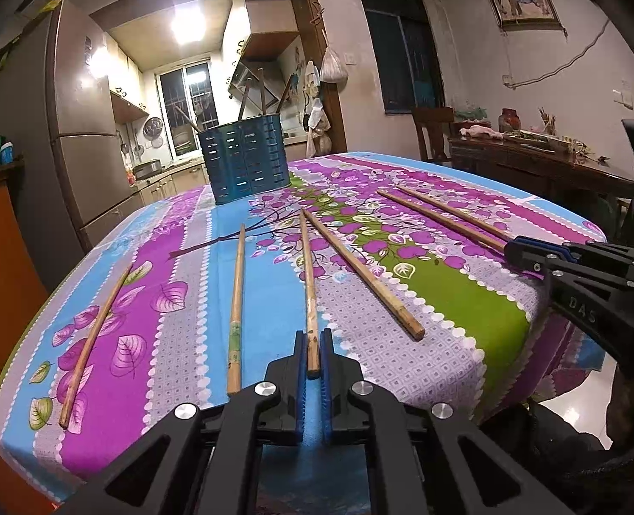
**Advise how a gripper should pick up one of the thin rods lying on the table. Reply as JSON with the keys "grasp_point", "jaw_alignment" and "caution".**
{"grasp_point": "near the middle of the rod", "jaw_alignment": "close the jaws across the rod's narrow width", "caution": "avoid dragging the tablecloth or knocking nearby rods"}

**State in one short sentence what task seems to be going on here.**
A gripper seems to be gathering sticks from the table to put in the blue basket.

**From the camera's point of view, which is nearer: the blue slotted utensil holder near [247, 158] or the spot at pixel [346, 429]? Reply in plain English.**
Of the blue slotted utensil holder near [247, 158] and the spot at pixel [346, 429], the one in front from the camera's view is the spot at pixel [346, 429].

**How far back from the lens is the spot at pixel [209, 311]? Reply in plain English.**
The range from the camera to the spot at pixel [209, 311] is 17.5 cm.

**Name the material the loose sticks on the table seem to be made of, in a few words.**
Wood or bamboo

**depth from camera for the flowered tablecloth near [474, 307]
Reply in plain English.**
Measured from the camera, the flowered tablecloth near [474, 307] is 13.7 cm away.

